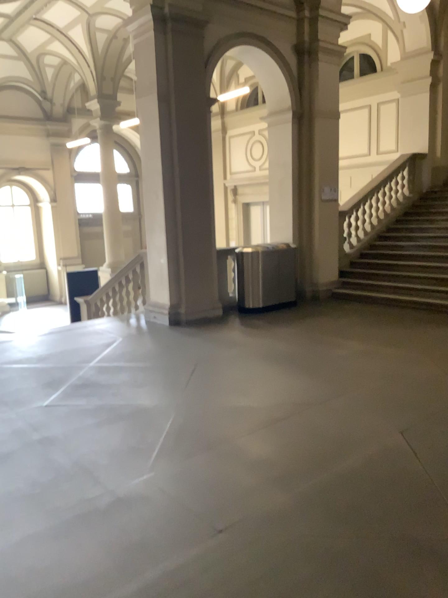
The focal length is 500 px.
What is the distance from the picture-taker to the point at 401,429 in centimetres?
349

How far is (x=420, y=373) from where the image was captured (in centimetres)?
458

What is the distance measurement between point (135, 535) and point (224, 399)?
1.82m

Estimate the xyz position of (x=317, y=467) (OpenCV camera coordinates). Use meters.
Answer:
(0.57, 1.06, 3.05)

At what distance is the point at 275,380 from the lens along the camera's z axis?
15.1 feet

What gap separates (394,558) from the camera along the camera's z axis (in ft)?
7.32

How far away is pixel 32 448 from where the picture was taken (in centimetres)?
343

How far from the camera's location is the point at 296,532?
243 cm

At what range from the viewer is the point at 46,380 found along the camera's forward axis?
15.7ft

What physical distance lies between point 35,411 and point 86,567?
6.78 ft

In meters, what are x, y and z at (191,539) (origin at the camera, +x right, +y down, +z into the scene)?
(-0.15, 1.19, 2.41)

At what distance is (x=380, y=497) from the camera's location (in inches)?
106

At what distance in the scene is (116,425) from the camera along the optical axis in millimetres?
3754

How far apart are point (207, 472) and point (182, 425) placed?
72 centimetres

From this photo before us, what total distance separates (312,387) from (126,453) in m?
1.79

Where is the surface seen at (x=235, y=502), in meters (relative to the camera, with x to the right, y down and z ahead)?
(0.07, 1.13, 2.71)
